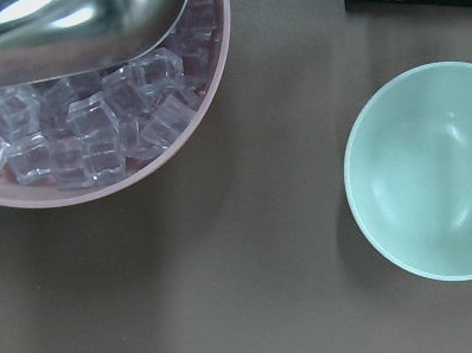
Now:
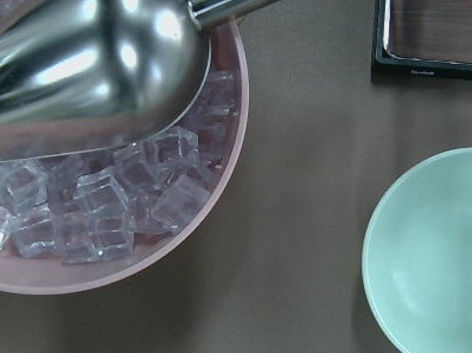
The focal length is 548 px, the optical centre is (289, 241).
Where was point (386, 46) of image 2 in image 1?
out of view
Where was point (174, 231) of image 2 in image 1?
[164, 150]
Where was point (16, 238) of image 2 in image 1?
[12, 166]
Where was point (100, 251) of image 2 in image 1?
[94, 176]
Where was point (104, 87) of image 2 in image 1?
[91, 7]
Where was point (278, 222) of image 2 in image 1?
[262, 148]
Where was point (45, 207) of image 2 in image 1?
[38, 135]
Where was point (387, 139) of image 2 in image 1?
[362, 64]
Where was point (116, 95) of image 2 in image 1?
[102, 15]
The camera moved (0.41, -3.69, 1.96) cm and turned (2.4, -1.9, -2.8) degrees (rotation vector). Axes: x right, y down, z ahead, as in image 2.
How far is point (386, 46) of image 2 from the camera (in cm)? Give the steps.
Match in image 1: out of view, so can't triangulate
Depth by eye ≈ 36.9 cm
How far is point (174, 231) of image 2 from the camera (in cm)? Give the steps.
Match in image 1: (164, 150)
Lens distortion: small
With the camera's turn undone = (164, 150) rotated by (-2.4, 1.9, 2.8) degrees = (188, 169)
Disparity in y = 169 − 231 = -62 px
Pixels from centre = 169 − 241 = -72 px
Depth = (focal length × move down − pixels from centre × move ahead) / disparity = (548 × (-3.69) − (-72) × 1.96) / (-62) = (-2022.12 − (-141.12)) / (-62) = -1881 / (-62) = 30.3 cm
